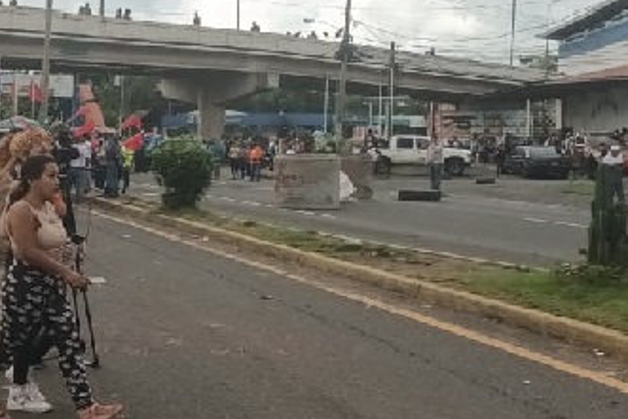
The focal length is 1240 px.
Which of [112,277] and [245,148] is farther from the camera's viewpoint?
[245,148]

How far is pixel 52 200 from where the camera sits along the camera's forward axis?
22.6ft

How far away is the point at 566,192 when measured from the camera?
1514 inches

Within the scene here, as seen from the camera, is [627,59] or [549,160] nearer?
[549,160]

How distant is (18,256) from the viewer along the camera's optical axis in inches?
263

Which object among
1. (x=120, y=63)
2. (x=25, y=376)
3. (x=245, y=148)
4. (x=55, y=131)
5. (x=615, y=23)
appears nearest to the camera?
(x=25, y=376)

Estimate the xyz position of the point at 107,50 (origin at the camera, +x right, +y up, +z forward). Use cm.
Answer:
(-1045, 807, 6217)

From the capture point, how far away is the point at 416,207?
93.8 feet

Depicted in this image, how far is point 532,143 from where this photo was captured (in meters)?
61.0

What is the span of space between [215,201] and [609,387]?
2234 cm

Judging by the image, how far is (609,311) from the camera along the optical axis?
10196 mm

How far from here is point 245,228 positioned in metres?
19.3

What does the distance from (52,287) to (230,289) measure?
619 centimetres

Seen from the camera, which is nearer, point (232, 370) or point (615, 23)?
point (232, 370)

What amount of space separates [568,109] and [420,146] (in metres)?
20.5

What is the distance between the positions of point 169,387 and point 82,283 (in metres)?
1.57

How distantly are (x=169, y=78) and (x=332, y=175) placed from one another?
152 ft

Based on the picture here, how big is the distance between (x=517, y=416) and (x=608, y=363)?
1.91 meters

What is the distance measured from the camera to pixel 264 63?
70189mm

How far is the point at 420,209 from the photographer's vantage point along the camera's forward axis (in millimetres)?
27796

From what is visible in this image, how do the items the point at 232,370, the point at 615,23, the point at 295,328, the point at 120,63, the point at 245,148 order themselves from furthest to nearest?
the point at 615,23 → the point at 120,63 → the point at 245,148 → the point at 295,328 → the point at 232,370

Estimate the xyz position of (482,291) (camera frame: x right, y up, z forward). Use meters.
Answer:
(1.56, -0.76, 11.69)

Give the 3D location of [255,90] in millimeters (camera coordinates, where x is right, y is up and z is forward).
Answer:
(-3341, 6791, 70407)
